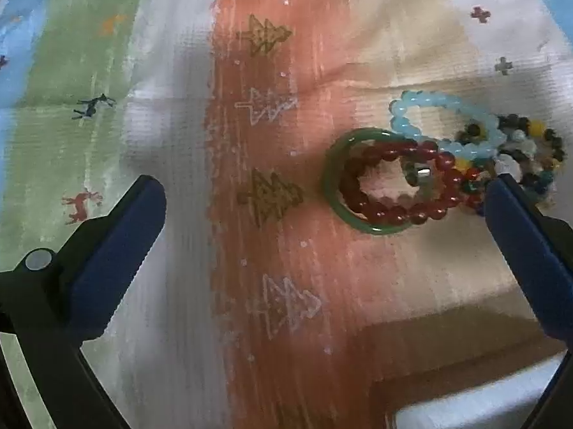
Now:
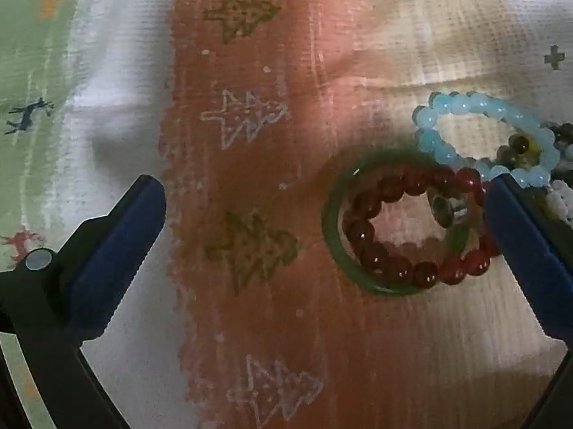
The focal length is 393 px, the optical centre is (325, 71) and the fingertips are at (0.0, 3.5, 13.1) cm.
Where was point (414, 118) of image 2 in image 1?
[390, 109]
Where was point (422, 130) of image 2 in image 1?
[396, 117]
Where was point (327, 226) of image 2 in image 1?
[324, 182]
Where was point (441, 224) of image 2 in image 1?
[410, 183]
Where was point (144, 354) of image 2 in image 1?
[181, 278]
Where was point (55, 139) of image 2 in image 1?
[118, 122]
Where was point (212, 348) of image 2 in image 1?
[237, 270]
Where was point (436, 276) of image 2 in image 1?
[405, 216]
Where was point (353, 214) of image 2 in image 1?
[344, 173]
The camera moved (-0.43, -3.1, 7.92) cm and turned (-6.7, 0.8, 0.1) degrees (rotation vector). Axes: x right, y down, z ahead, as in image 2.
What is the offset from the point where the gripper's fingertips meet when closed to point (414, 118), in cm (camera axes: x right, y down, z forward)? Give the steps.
Match in image 1: (390, 109)
Lens distortion: small
With the camera's turn undone = (390, 109) rotated by (6.7, -0.8, -0.1) degrees = (384, 63)
Disparity in y = 63 - 118 = -55 px
Pixels from centre = 63 - 71 = -8 px
Depth = (focal length * move down - pixels from centre * move ahead) / disparity = (393 * (-3.1) - (-8) * 7.92) / (-55) = (-1218.3 - (-63.36)) / (-55) = -1154.94 / (-55) = 21.0 cm
Right of the camera = (x - centre x) * depth / focal length = (414 - 325) * 21.0 / 393 = 4.8 cm
Down from the camera = (y - centre y) * depth / focal length = (118 - 71) * 21.0 / 393 = 2.5 cm
From the fingertips = (right, down, depth) - fingertips = (4.8, 2.5, 21.0) - (0.0, 3.5, 13.1) = (4.8, -1.0, 7.9) cm
Would the fingertips close on that exact spot? no
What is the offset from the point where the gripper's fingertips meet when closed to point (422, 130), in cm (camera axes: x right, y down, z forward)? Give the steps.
Match in image 1: (396, 117)
Lens distortion: small
With the camera's turn undone = (396, 117) rotated by (6.7, -0.8, -0.1) degrees = (390, 71)
Disparity in y = 71 - 130 = -59 px
Pixels from centre = 71 - 71 = 0 px
Depth = (focal length * move down - pixels from centre * move ahead) / disparity = (393 * (-3.1) - 0 * 7.92) / (-59) = (-1218.3 - 0) / (-59) = -1218.3 / (-59) = 20.6 cm
Right of the camera ≈ 5.3 cm
Down from the camera ≈ 3.2 cm
From the fingertips = (right, down, depth) - fingertips = (5.3, 3.2, 20.6) - (0.0, 3.5, 13.1) = (5.3, -0.3, 7.5) cm
Would the fingertips close on that exact spot? no
